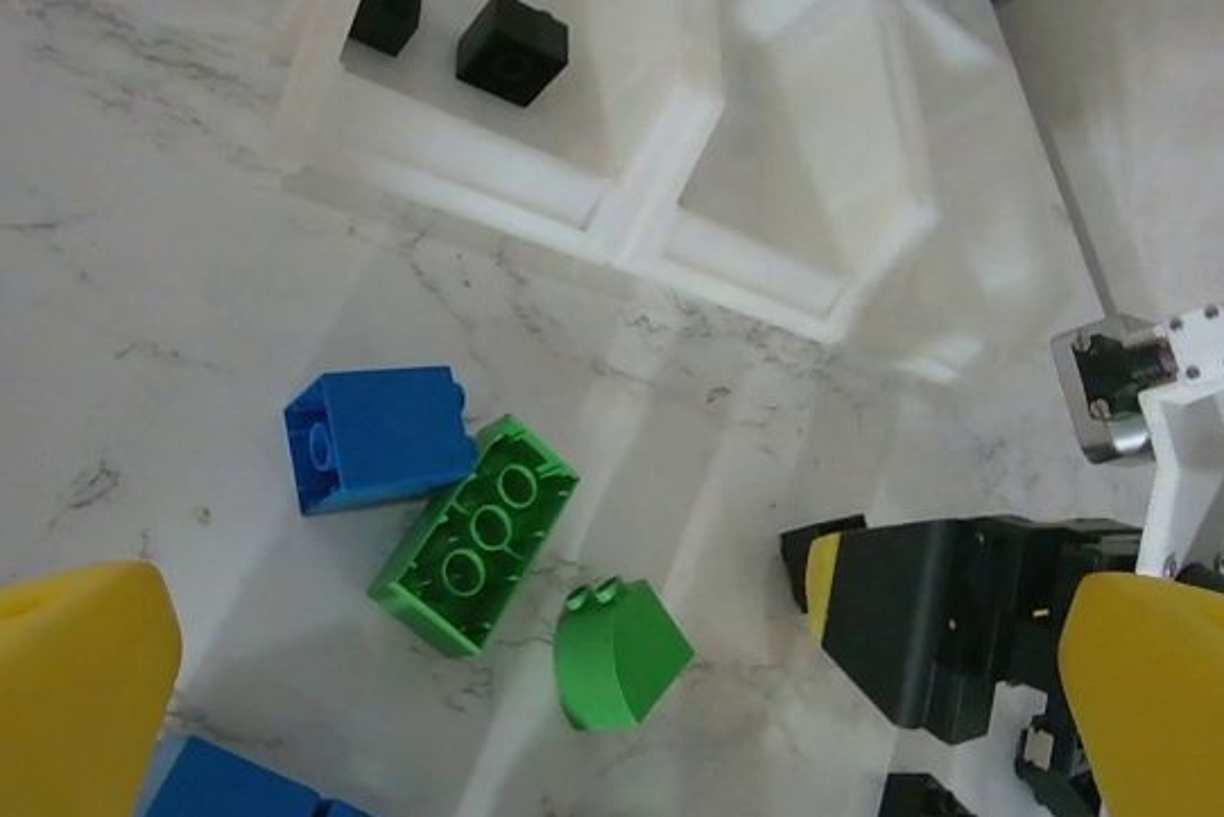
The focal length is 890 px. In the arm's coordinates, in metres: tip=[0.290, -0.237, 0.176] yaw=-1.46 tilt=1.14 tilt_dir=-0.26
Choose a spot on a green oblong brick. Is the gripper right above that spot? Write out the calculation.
Green oblong brick: at (476, 537)
Going straight down, the gripper lands at: (198, 713)
Gap right in the picture: about 0.058 m
Gap up in the picture: about 0.049 m
Picture right, in the arm's axes = (cos(yaw), sin(yaw)) = (cos(-1.46), sin(-1.46)) = (0.111, -0.994)
Picture up, in the arm's axes = (-sin(yaw), cos(yaw)) = (0.994, 0.111)
Move = gap right * picture right + gap up * picture up = 0.058 * (0.111, -0.994) + 0.049 * (0.994, 0.111) = (0.055, -0.052) m
Goal = tip + move = (0.290, -0.237) + (0.055, -0.052) = (0.345, -0.289) m
Distance to move = sqrt(0.055^2 + (-0.052)^2) = 0.076 m
Lined up (within 0.02 m)? 0.076 >= 0.02, so no
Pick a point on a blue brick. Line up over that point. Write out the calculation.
Blue brick: at (378, 435)
Going straight down, the gripper lands at: (198, 713)
Gap right in the picture: about 0.022 m
Gap up in the picture: about 0.067 m
Picture right, in the arm's axes = (cos(yaw), sin(yaw)) = (cos(-1.46), sin(-1.46)) = (0.111, -0.994)
Picture up, in the arm's axes = (-sin(yaw), cos(yaw)) = (0.994, 0.111)
Move = gap right * picture right + gap up * picture up = 0.022 * (0.111, -0.994) + 0.067 * (0.994, 0.111) = (0.069, -0.014) m
Goal = tip + move = (0.290, -0.237) + (0.069, -0.014) = (0.359, -0.251) m
Distance to move = sqrt(0.069^2 + (-0.014)^2) = 0.070 m
Lined up already (within 0.02 m)? 0.070 >= 0.02, so no
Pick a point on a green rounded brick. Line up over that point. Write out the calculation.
Green rounded brick: at (621, 655)
Going straight down, the gripper lands at: (198, 713)
Gap right in the picture: about 0.103 m
Gap up in the picture: about 0.021 m
Picture right, in the arm's axes = (cos(yaw), sin(yaw)) = (cos(-1.46), sin(-1.46)) = (0.111, -0.994)
Picture up, in the arm's axes = (-sin(yaw), cos(yaw)) = (0.994, 0.111)
Move = gap right * picture right + gap up * picture up = 0.103 * (0.111, -0.994) + 0.021 * (0.994, 0.111) = (0.032, -0.100) m
Goal = tip + move = (0.290, -0.237) + (0.032, -0.100) = (0.322, -0.337) m
Distance to move = sqrt(0.032^2 + (-0.100)^2) = 0.105 m
Lined up already (within 0.02 m)? 0.105 >= 0.02, so no
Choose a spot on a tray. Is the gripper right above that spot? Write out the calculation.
Tray: at (659, 139)
Going straight down, the gripper lands at: (198, 713)
Gap right in the picture: about 0.088 m
Gap up in the picture: about 0.179 m
Picture right, in the arm's axes = (cos(yaw), sin(yaw)) = (cos(-1.46), sin(-1.46)) = (0.111, -0.994)
Picture up, in the arm's axes = (-sin(yaw), cos(yaw)) = (0.994, 0.111)
Move = gap right * picture right + gap up * picture up = 0.088 * (0.111, -0.994) + 0.179 * (0.994, 0.111) = (0.188, -0.068) m
Goal = tip + move = (0.290, -0.237) + (0.188, -0.068) = (0.478, -0.305) m
Distance to move = sqrt(0.188^2 + (-0.068)^2) = 0.200 m
Lined up (within 0.02 m)? 0.200 >= 0.02, so no
